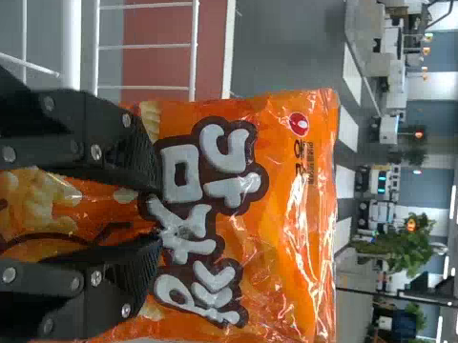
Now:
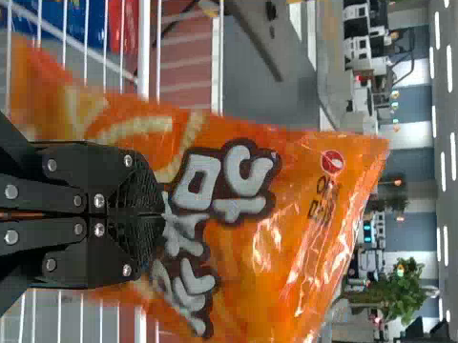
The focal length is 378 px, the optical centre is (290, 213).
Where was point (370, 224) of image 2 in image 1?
[386, 175]
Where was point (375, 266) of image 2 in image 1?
[386, 218]
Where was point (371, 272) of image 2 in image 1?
[381, 224]
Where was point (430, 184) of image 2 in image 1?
[453, 139]
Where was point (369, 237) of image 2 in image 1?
[383, 189]
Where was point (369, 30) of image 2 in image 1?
out of view
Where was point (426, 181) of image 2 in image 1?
[449, 136]
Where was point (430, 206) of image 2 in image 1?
[449, 162]
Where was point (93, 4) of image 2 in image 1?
out of view
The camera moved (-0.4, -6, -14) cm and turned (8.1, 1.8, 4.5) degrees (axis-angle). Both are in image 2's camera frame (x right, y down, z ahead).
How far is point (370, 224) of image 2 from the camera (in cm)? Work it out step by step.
Same point in image 1: (386, 175)
Lens distortion: small
With the camera's turn undone = (386, 175) rotated by (-8.1, -1.8, -4.5) degrees = (372, 222)
Shift in x = 372 − 370 = 2 px, too small to triangulate
Depth by eye ≈ 829.9 cm
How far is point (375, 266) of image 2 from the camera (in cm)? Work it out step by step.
Same point in image 1: (386, 218)
Lens distortion: small
With the camera's turn undone = (386, 218) rotated by (-8.1, -1.8, -4.5) degrees = (377, 264)
Shift in x = 377 − 375 = 2 px, too small to triangulate
Depth by eye ≈ 811.0 cm
